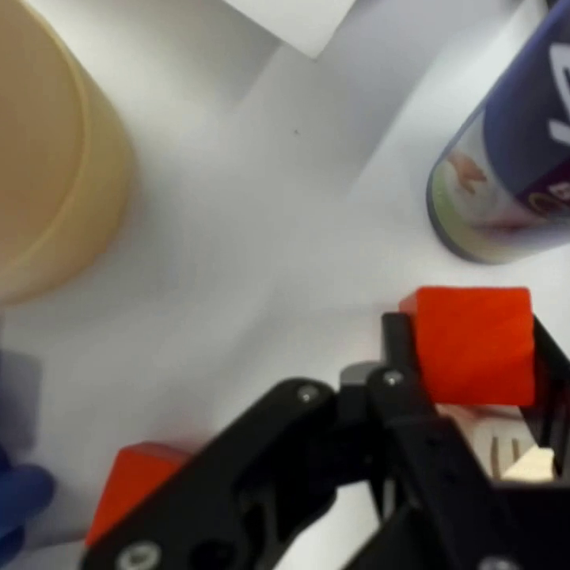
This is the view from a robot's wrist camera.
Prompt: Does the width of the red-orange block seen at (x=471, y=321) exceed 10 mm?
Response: yes

